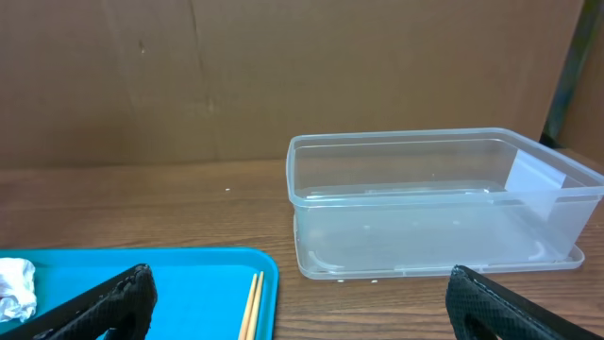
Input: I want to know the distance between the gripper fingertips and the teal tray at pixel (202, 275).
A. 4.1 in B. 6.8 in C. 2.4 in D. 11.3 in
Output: D. 11.3 in
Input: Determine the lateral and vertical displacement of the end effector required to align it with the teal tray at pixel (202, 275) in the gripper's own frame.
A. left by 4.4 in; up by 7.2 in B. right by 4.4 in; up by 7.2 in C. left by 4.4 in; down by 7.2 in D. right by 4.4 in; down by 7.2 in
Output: C. left by 4.4 in; down by 7.2 in
